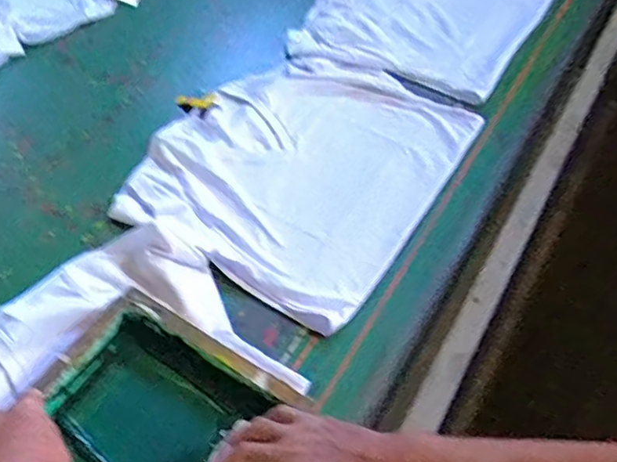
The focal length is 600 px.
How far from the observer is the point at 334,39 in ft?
3.723

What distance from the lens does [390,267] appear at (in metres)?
0.758

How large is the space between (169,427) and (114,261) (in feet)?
0.785

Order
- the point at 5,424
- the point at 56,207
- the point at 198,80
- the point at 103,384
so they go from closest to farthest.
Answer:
the point at 5,424 → the point at 103,384 → the point at 56,207 → the point at 198,80

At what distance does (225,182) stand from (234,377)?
32.8 centimetres

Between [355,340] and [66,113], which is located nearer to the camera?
[355,340]

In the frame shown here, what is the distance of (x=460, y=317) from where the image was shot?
32.18 inches

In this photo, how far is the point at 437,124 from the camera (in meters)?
1.045

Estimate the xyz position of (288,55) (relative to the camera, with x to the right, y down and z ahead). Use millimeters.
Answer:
(-43, -309, 1104)

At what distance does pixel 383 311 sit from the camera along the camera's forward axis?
2.427 ft

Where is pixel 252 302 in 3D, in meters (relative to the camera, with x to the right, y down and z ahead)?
(-0.072, 0.092, 0.755)

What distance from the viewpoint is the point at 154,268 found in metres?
0.739

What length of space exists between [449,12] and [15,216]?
925 millimetres

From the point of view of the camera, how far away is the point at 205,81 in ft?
3.415

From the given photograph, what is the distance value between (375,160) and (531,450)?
56.9 centimetres

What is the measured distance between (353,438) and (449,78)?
0.773 metres

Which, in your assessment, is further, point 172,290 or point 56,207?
point 56,207

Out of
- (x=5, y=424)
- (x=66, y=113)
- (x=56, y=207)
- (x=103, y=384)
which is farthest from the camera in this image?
(x=66, y=113)

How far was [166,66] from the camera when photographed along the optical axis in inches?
41.30

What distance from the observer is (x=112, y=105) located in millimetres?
970

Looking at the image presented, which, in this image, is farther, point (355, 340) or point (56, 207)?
point (56, 207)

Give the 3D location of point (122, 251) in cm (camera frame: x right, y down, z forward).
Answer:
(-24.4, 2.7, 75.6)

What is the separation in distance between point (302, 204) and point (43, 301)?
38.9cm
